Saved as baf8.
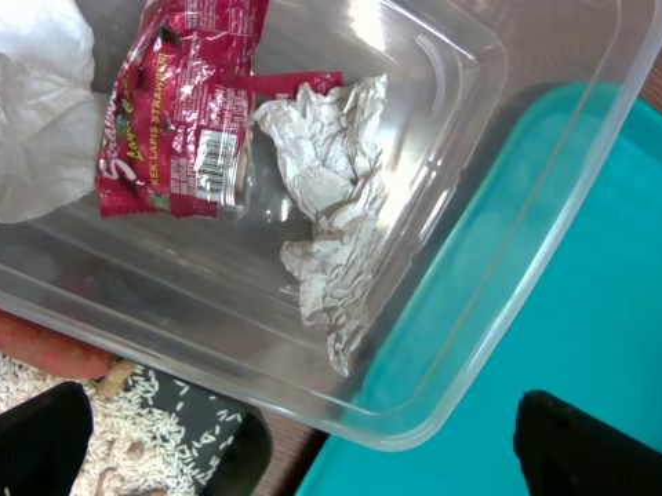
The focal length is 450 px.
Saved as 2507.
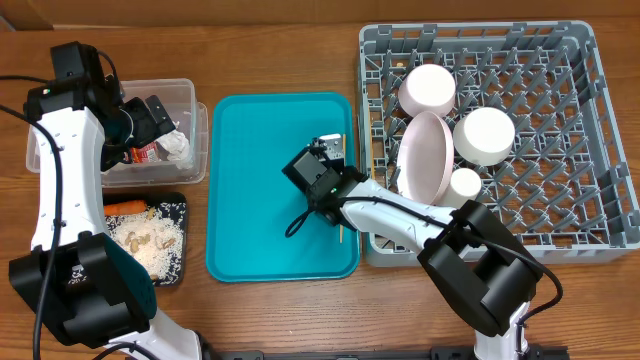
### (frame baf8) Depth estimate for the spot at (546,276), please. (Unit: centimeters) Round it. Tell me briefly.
About 28 cm from the camera.

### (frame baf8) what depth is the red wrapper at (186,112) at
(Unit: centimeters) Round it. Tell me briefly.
Roughly 20 cm.

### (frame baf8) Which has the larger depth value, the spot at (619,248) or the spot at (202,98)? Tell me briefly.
Looks like the spot at (619,248).

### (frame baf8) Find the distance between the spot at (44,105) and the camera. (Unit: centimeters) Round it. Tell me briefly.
16 cm from the camera.

